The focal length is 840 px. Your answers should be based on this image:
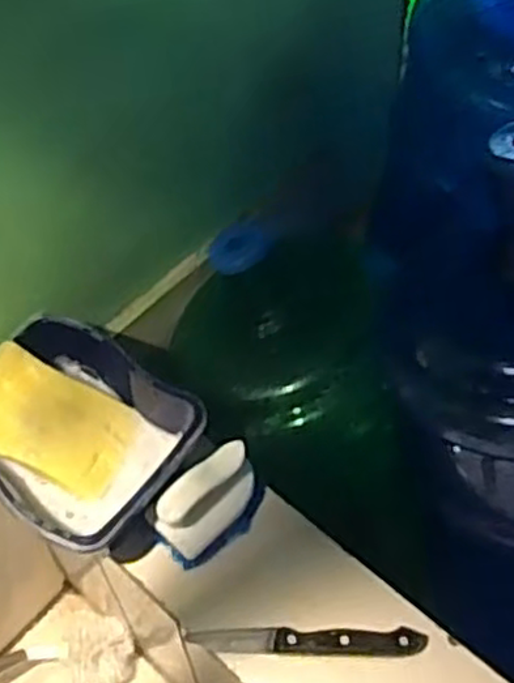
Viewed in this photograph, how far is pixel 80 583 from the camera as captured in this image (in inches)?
42.56

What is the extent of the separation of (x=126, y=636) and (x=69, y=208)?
519mm

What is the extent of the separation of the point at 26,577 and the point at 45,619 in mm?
56

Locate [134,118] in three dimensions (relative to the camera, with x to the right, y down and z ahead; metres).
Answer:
(-0.117, -0.213, 0.787)

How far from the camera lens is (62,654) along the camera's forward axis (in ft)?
3.290

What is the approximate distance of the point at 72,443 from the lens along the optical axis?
73.7cm

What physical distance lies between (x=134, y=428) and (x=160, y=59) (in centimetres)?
34.2

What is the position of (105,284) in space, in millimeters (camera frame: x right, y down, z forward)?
(-155, -59, 854)

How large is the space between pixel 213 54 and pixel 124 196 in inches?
6.61

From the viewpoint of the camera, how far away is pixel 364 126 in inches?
39.58

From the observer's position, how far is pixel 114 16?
2.278 ft

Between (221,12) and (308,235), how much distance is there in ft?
0.968

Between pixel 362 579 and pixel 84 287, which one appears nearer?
pixel 362 579

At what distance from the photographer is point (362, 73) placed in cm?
97.0

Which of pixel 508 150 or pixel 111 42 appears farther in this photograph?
pixel 111 42

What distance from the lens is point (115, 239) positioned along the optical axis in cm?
83.9

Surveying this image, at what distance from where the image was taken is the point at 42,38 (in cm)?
64.8

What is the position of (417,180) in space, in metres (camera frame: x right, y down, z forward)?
(0.178, -0.179, 0.940)

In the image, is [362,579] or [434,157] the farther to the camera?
[434,157]

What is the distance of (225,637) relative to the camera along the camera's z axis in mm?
681

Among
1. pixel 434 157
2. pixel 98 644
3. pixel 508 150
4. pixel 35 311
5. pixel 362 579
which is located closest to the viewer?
pixel 508 150

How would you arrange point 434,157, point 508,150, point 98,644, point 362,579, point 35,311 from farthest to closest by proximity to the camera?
point 98,644 > point 434,157 > point 35,311 > point 362,579 > point 508,150

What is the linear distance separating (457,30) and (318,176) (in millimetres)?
237
